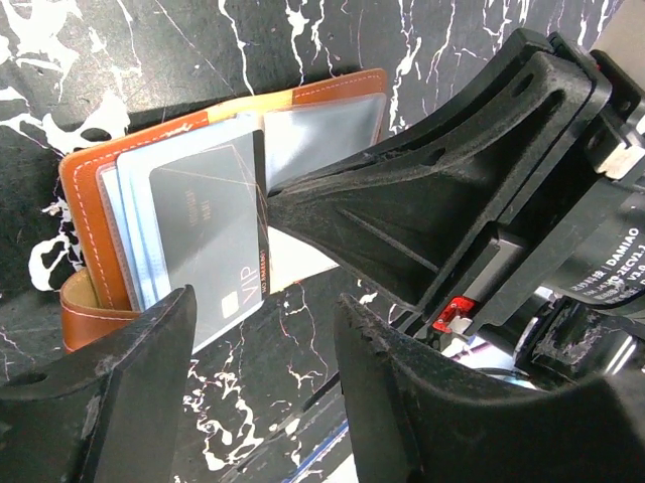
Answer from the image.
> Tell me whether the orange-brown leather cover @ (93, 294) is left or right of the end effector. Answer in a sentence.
Relative to the end effector, the orange-brown leather cover falls on the left.
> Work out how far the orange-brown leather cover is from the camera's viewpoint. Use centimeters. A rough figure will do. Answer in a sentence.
From where the picture was taken, the orange-brown leather cover is about 16 centimeters away.
